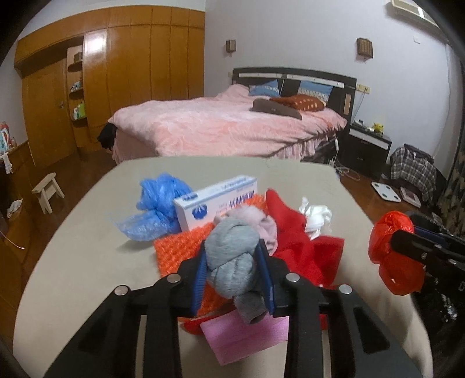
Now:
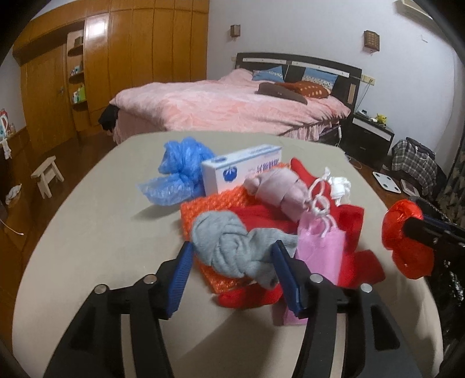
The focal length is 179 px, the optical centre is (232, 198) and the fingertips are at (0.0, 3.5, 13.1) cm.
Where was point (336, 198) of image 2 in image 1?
[314, 230]
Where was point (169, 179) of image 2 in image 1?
[145, 217]
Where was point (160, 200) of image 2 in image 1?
[138, 237]
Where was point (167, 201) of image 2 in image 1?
[144, 237]
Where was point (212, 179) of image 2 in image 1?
[182, 217]
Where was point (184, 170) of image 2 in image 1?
[159, 208]
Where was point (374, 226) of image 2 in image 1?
[359, 245]
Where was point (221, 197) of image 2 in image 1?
[190, 235]
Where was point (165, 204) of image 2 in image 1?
[142, 240]
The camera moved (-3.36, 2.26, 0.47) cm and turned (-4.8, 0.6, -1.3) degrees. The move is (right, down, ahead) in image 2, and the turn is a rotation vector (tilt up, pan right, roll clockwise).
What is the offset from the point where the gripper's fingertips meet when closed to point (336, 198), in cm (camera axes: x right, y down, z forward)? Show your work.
In image 1: (314, 230)
Lens distortion: too large to triangulate
Depth: about 18.7 cm
Right of the camera: about 12.4 cm
Down from the camera: about 0.0 cm
Offset = (right, down, depth) - fingertips = (12.4, 0.0, 18.7) - (0.0, 3.5, 13.1) = (12.4, -3.5, 5.6) cm
Between the fingers? no
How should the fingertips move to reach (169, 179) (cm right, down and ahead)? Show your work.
In image 1: (145, 217)
Lens distortion: too large to triangulate
Depth: about 17.8 cm
Right of the camera: about -6.6 cm
Down from the camera: about -1.9 cm
Offset = (right, down, depth) - fingertips = (-6.6, -1.9, 17.8) - (0.0, 3.5, 13.1) = (-6.6, -5.4, 4.7) cm
Between the fingers? no
